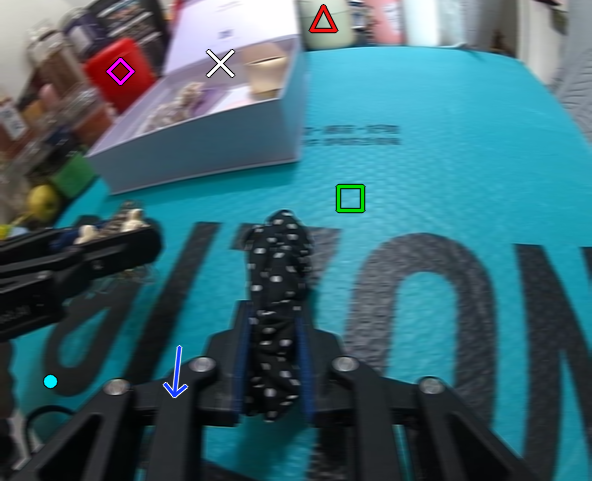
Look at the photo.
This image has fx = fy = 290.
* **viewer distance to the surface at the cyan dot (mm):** 139
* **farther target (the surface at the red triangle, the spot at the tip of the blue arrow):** surface at the red triangle
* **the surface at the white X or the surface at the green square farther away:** surface at the white X
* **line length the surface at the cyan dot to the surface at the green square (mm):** 271
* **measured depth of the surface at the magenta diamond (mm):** 318
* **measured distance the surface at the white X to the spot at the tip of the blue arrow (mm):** 425
